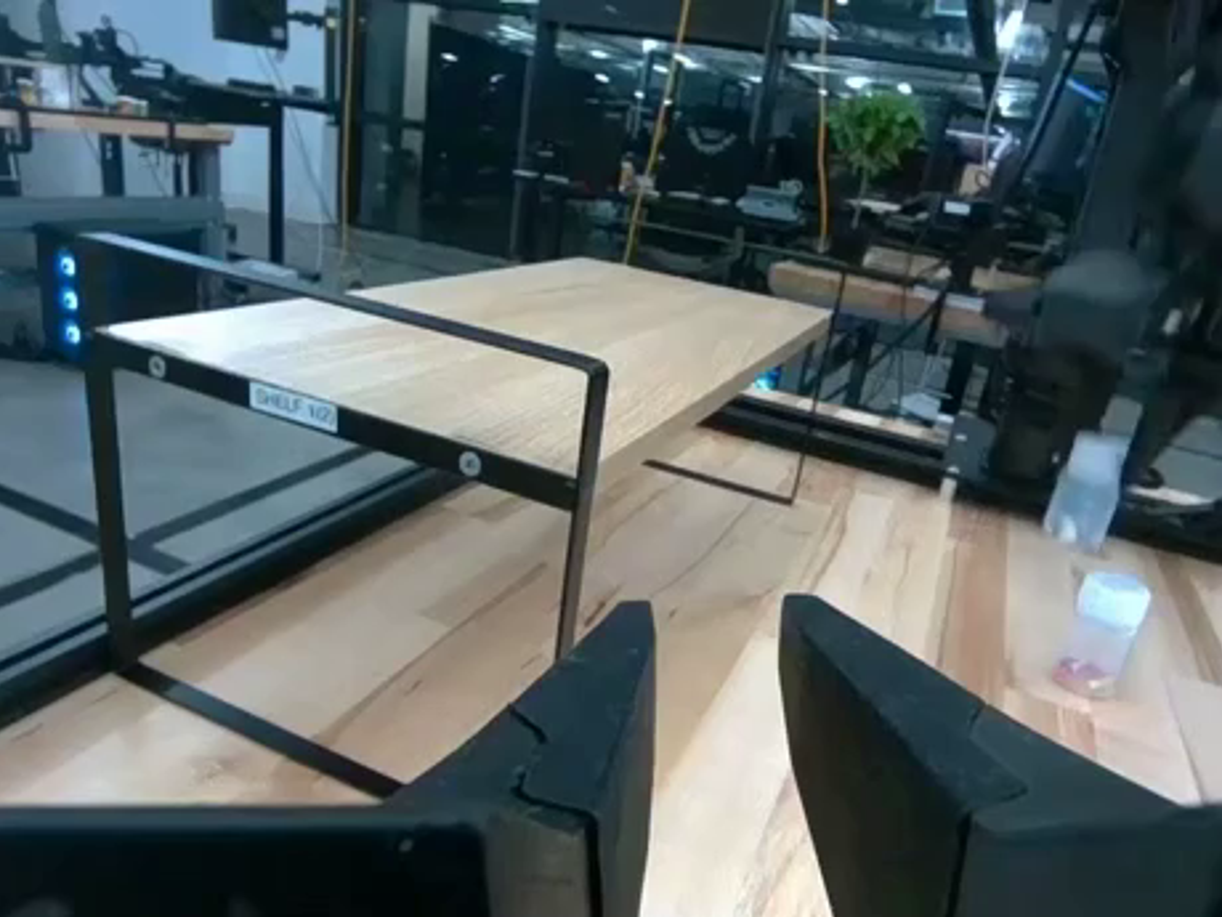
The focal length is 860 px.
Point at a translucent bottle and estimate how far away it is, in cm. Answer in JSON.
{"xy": [1090, 479], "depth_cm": 49.2}
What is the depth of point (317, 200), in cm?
384.3
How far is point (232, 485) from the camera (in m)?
2.260
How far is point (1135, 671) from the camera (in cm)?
49.2
